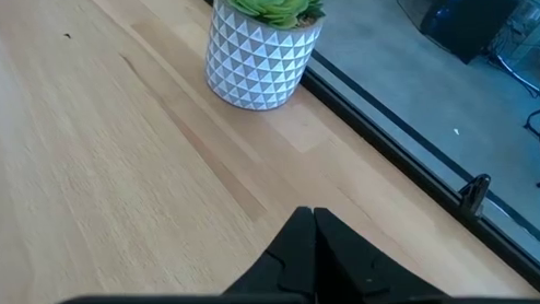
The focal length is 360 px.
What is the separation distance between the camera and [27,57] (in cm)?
43.5

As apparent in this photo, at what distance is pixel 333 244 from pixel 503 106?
9.037 ft

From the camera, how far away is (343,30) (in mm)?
2389

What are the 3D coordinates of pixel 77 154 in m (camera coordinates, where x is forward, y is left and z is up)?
(0.372, 0.199, -0.003)

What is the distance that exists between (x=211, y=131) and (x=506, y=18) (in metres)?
2.637

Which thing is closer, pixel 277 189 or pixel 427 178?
pixel 277 189

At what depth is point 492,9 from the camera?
7.679ft

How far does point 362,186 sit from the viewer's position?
1.456 ft

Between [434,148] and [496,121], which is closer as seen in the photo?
[434,148]

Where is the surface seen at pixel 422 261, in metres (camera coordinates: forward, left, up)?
(0.397, -0.176, -0.126)

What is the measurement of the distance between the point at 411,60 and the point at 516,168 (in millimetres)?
943

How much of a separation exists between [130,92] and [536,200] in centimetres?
217.2

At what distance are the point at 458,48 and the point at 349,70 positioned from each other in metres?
1.040

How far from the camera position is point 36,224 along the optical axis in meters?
0.319

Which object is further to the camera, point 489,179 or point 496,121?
point 496,121

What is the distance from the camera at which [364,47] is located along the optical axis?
7.640ft

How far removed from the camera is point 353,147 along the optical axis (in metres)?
0.482

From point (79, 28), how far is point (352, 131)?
0.398 metres

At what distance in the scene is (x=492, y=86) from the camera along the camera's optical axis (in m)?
2.450

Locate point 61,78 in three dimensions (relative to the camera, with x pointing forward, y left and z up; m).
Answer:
(0.429, 0.247, 0.087)

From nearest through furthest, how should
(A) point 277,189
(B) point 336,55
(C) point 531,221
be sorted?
(A) point 277,189
(C) point 531,221
(B) point 336,55

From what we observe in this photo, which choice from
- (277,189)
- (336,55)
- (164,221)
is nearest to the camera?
(164,221)

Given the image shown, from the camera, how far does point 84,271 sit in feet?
1.001
